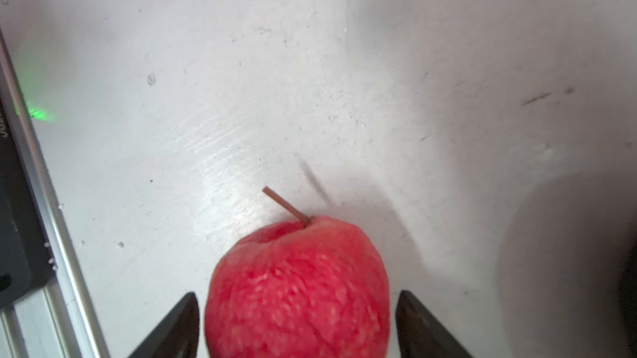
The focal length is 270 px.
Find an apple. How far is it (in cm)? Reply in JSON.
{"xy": [296, 318], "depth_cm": 6.4}
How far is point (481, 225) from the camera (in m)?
0.101
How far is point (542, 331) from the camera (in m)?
0.094
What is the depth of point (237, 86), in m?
0.122
